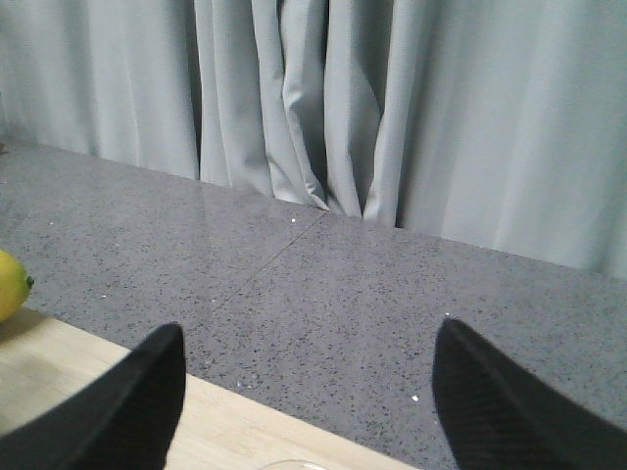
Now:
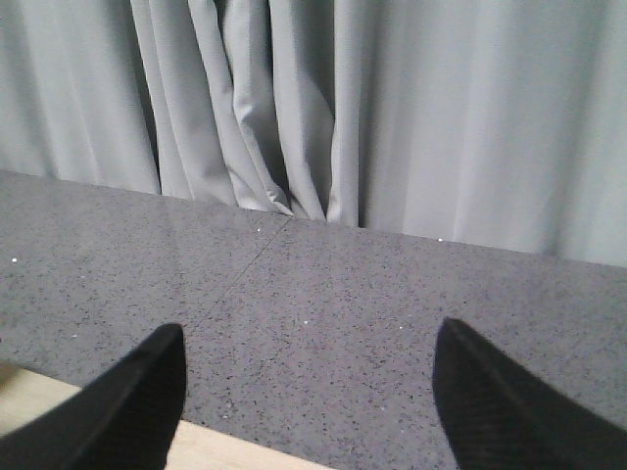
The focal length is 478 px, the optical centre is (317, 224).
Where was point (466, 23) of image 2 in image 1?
[529, 23]
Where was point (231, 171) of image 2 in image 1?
[271, 161]
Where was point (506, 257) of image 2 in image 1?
[551, 269]
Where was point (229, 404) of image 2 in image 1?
[255, 376]
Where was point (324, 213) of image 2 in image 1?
[361, 211]
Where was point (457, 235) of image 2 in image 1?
[499, 243]
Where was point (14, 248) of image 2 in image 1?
[52, 213]
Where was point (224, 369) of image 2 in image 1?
[252, 342]
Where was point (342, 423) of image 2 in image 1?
[371, 407]
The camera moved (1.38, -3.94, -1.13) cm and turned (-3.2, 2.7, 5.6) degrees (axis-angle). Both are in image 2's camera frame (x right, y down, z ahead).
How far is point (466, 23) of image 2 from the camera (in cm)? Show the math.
Match in image 1: (529, 23)
Lens distortion: small
Without the rotation = (529, 23) rotated by (3.2, -2.7, -5.6) degrees = (486, -24)
Disparity in y = -24 − 23 = -47 px
Pixels from centre = -24 − 224 = -248 px
Depth = (focal length × move down − pixels from centre × move ahead) / disparity = (478 × (-3.94) − (-248) × (-1.13)) / (-47) = (-1883.32 − 280.24) / (-47) = -2163.56 / (-47) = 46.0 cm
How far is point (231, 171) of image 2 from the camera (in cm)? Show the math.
Match in image 1: (271, 161)
Lens distortion: small
Without the rotation = (271, 161) rotated by (3.2, -2.7, -5.6) degrees = (240, 139)
Disparity in y = 139 − 171 = -32 px
Pixels from centre = 139 − 224 = -85 px
Depth = (focal length × move down − pixels from centre × move ahead) / disparity = (478 × (-3.94) − (-85) × (-1.13)) / (-32) = (-1883.32 − 96.05) / (-32) = -1979.37 / (-32) = 61.9 cm
